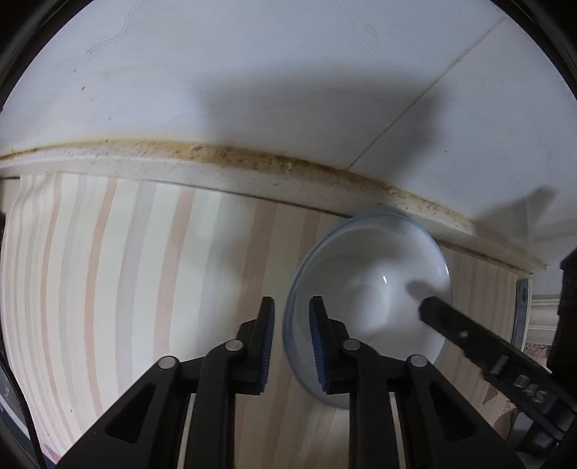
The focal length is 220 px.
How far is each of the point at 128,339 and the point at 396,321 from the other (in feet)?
0.673

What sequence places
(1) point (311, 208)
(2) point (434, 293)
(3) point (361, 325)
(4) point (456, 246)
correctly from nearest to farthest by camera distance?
(2) point (434, 293) → (3) point (361, 325) → (1) point (311, 208) → (4) point (456, 246)

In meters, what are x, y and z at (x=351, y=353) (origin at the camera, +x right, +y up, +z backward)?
(0.021, -0.037, -0.068)

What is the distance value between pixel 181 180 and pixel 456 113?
0.183m

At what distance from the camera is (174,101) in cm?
9.5

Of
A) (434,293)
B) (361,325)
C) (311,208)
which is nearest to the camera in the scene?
(434,293)

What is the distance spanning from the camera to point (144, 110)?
98mm

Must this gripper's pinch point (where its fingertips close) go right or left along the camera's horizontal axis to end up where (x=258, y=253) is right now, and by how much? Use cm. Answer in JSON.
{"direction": "left", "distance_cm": 2.2}

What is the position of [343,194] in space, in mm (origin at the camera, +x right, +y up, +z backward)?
(38, 37, -153)

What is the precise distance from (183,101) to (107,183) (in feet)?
0.357

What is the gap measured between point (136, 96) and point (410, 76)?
145mm

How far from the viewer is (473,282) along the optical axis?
0.201m

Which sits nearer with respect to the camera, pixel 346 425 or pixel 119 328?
pixel 119 328

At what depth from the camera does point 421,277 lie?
0.432 ft

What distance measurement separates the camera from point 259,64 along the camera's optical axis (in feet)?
0.235

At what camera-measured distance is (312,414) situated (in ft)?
0.484

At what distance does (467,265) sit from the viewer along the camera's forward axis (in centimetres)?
20.0

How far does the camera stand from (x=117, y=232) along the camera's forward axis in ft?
0.445

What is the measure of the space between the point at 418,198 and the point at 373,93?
0.350ft

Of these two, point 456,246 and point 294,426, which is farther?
point 456,246

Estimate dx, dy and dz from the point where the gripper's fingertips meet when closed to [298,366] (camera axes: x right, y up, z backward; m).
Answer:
(0.004, -0.028, 0.028)

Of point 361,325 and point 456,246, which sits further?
point 456,246

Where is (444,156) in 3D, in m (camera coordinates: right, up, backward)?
(0.096, 0.056, -0.105)

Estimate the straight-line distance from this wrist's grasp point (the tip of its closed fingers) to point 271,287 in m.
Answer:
0.028

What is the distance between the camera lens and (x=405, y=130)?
9.6 centimetres

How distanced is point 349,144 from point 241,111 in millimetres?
67

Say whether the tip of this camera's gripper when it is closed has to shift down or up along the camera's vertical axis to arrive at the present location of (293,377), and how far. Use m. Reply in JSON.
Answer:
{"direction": "down", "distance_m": 0.067}
